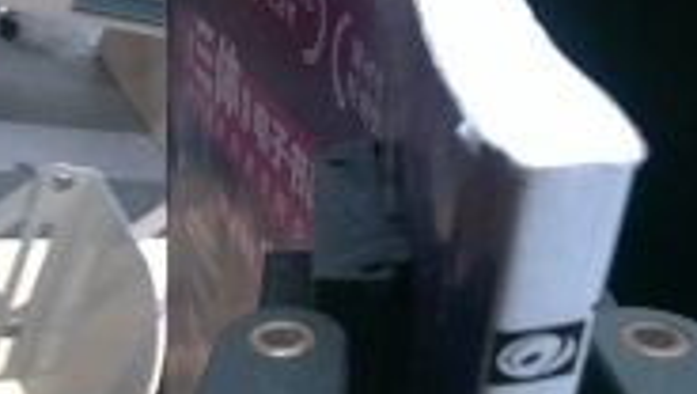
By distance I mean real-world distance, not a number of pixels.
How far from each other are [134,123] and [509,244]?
2.164 meters

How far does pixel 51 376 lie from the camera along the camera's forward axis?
1.317ft

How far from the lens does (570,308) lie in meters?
0.064

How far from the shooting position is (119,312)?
0.356 meters

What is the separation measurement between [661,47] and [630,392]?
151.0 cm

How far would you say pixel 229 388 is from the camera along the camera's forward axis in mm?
67

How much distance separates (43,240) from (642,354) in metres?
0.359

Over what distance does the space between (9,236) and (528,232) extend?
37.5cm

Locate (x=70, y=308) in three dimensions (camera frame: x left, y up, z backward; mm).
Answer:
(132, -53, -389)

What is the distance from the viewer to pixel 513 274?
62mm

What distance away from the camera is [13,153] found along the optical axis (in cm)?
176.7

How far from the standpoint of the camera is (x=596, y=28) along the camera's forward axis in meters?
1.549

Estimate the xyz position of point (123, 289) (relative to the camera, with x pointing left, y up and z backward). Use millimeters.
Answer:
(97, -40, -355)

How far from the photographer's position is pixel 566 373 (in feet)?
0.224

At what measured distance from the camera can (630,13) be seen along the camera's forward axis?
1.496m

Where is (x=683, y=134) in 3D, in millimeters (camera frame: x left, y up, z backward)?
(-576, 108, -1421)
